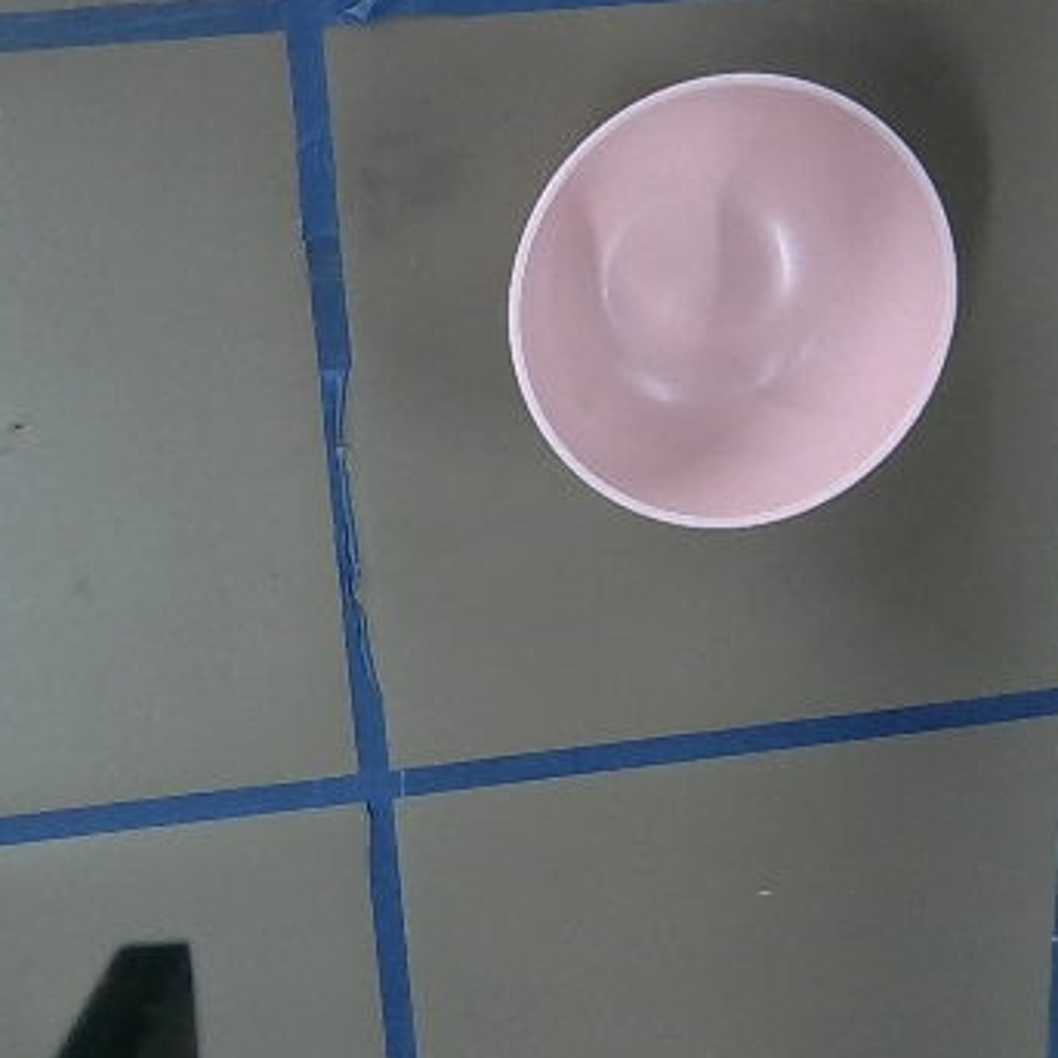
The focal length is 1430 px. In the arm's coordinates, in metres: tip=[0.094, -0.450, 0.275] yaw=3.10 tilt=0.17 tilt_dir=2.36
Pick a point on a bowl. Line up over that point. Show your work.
Bowl: pixel (732, 297)
Where the gripper would land: (445, 453)
Offset right in the image: about 0.086 m
Offset up in the image: about 0.044 m
Image right, in the arm's axes = (cos(yaw), sin(yaw)) = (cos(3.10), sin(3.10)) = (-0.999, 0.042)
Image up, in the arm's axes = (-sin(yaw), cos(yaw)) = (-0.042, -0.999)
Move = offset right * image right + offset up * image up = 0.086 * (-0.999, 0.042) + 0.044 * (-0.042, -0.999) = (-0.088, -0.040) m
Goal = tip + move = (0.094, -0.450) + (-0.088, -0.040) = (0.006, -0.490) m
Distance to move = sqrt((-0.088)^2 + (-0.040)^2) = 0.097 m
Lined up before the move (within 0.02 m)? 0.097 >= 0.02, so no
